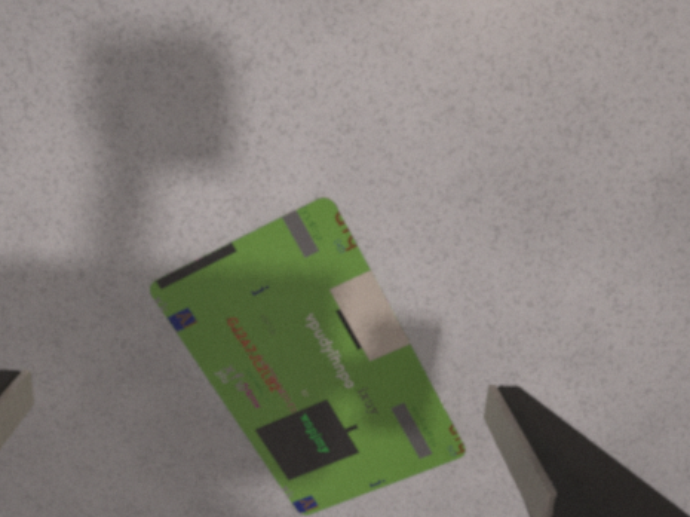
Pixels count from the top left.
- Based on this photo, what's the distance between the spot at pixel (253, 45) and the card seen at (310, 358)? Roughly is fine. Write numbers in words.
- eight centimetres
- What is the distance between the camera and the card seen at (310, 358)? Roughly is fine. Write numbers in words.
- sixteen centimetres
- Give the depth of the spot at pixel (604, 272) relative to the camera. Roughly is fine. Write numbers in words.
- fifteen centimetres
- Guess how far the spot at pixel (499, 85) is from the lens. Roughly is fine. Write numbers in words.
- fourteen centimetres
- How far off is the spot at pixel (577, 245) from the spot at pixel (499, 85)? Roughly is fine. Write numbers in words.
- four centimetres
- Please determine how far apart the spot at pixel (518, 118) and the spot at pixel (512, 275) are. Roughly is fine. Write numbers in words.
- four centimetres
